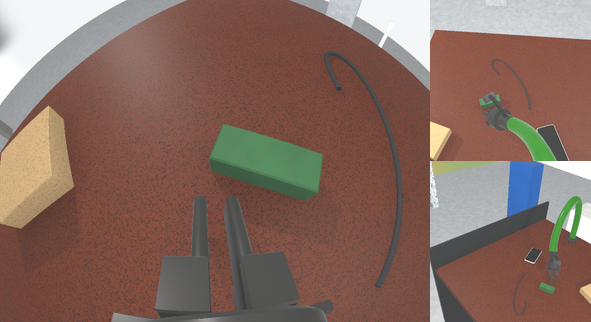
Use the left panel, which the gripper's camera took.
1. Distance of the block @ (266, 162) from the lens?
12.9 centimetres
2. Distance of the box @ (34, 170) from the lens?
13.0 centimetres
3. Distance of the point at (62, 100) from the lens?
21.6 centimetres
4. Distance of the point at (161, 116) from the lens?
18.5 centimetres
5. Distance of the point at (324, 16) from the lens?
28.8 centimetres
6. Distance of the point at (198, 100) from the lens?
19.0 centimetres
